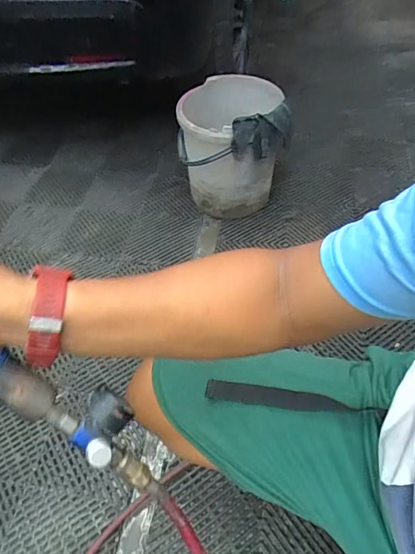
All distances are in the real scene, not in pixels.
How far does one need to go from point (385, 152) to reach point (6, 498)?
1.508 m

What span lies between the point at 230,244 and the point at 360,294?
0.964m

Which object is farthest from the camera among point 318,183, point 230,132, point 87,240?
point 318,183

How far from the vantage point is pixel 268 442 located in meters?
0.514

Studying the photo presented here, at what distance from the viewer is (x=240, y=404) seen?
526 mm

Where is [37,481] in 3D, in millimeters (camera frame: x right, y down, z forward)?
(-332, 398, 819)

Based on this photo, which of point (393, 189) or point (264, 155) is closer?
point (264, 155)

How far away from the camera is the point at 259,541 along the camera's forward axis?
74.6 cm

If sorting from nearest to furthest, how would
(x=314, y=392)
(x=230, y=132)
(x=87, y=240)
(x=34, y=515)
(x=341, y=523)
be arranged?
(x=341, y=523) < (x=314, y=392) < (x=34, y=515) < (x=230, y=132) < (x=87, y=240)

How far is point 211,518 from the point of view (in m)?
0.767

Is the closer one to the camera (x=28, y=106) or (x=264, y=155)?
(x=264, y=155)

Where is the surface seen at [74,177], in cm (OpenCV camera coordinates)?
(-46.2, -34.7, 145.8)

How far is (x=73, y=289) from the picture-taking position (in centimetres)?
32.0

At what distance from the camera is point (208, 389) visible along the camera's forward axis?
21.09 inches

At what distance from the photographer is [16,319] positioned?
297 millimetres

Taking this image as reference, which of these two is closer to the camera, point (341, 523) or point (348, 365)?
point (341, 523)

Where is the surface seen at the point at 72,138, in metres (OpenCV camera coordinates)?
(-0.493, -0.505, 1.529)

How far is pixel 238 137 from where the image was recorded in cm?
103.2

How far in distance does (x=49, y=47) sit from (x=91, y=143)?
37.3 cm

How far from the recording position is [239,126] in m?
1.007

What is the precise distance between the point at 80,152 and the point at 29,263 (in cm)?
51.7

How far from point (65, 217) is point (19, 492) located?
31.05 inches

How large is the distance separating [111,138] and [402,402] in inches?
49.48
